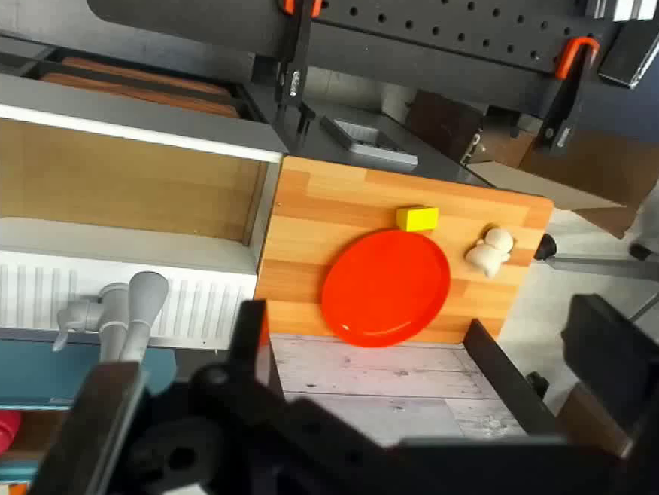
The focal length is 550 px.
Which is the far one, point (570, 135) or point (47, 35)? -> point (47, 35)
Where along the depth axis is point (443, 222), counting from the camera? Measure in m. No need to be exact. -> about 0.73 metres
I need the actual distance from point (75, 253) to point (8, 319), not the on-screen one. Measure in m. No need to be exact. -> about 0.11 metres
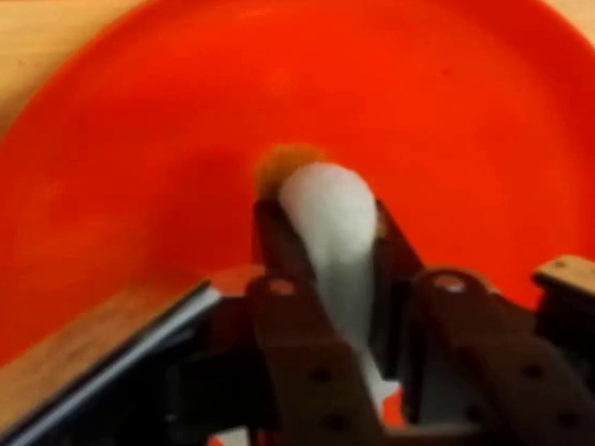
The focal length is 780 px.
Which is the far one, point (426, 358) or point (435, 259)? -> point (435, 259)
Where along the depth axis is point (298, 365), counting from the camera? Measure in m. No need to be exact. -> about 0.10 metres
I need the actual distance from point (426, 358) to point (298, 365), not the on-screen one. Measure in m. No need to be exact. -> about 0.04 metres
